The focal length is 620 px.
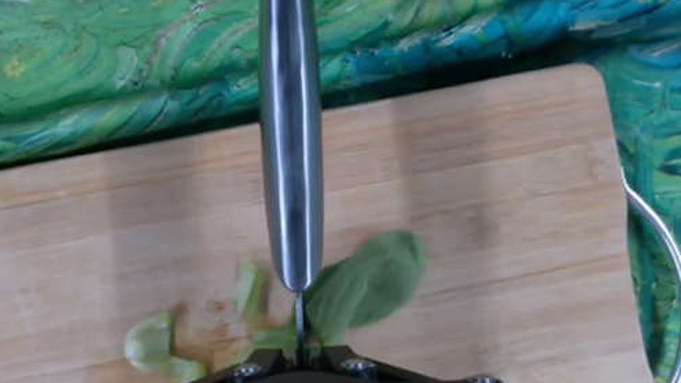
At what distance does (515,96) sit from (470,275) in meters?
0.088

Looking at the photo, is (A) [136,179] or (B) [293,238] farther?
(A) [136,179]

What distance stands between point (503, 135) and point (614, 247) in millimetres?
75

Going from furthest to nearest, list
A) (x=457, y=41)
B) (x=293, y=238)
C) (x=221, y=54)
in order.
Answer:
1. (x=221, y=54)
2. (x=457, y=41)
3. (x=293, y=238)

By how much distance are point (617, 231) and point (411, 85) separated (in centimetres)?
12.0

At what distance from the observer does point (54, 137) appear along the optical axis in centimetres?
27.5

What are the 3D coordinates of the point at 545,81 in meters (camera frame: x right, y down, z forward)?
(0.098, -0.052, 0.303)

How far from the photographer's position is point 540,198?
30.1 cm

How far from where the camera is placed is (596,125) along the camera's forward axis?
0.304 meters

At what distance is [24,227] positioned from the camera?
28.4 centimetres

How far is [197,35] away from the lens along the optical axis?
307 mm

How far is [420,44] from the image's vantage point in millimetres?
286

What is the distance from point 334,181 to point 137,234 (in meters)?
0.096

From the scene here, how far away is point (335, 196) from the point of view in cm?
29.4

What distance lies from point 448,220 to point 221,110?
4.66 inches

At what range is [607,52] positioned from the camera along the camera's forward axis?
12.50 inches

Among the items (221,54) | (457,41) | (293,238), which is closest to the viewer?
(293,238)

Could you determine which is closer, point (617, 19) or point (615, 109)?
point (617, 19)

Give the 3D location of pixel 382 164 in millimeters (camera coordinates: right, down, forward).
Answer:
(20, -13, 296)

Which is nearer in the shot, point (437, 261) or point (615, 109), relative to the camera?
point (437, 261)

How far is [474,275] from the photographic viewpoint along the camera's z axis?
29.8 centimetres

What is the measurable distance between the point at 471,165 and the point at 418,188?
28 mm

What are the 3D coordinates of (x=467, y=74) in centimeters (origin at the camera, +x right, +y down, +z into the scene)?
(6.1, -5.6, 30.4)
